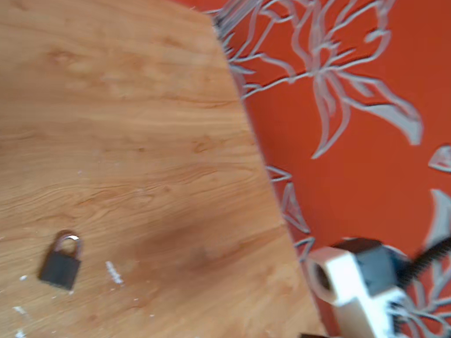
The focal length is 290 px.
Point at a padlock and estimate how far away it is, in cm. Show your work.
Position in the image: (60, 268)
Edge pixels: (48, 254), (79, 265)
Span in pixels = sqrt((79 - 48)**2 + (265 - 254)**2) = 33 px
Actual span ~ 3.1 cm
Depth = focal length * actual span / span in pixels = 290 * 3.1 / 33 = 27.2 cm
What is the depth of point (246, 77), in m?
0.690
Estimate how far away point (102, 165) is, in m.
0.365
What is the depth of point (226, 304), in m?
0.425
